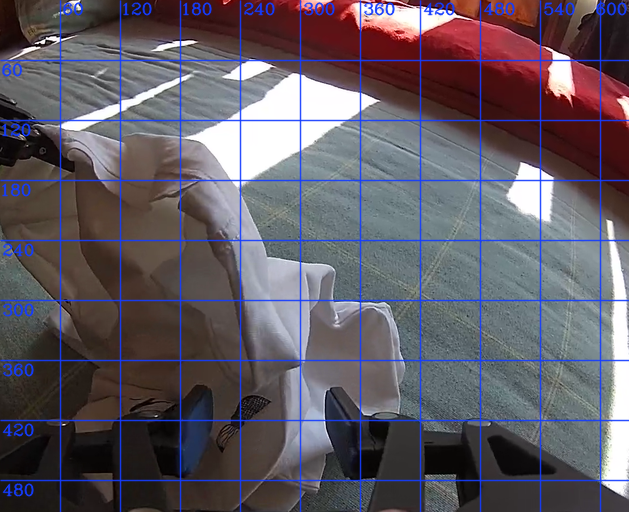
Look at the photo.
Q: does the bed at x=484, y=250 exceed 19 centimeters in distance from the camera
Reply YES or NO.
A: YES
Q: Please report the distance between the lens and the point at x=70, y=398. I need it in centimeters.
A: 26.1 centimeters
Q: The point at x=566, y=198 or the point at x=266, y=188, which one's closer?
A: the point at x=266, y=188
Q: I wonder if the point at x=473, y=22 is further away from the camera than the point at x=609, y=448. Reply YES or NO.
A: YES
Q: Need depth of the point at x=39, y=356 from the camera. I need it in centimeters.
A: 27.7 centimeters
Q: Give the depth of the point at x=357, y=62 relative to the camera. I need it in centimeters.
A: 82.5 centimeters
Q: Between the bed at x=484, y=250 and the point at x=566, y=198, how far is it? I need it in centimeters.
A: 27.3 centimeters
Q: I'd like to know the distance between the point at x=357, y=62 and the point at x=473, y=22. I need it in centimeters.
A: 41.8 centimeters
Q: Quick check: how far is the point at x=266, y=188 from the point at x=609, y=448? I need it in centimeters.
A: 44.9 centimeters
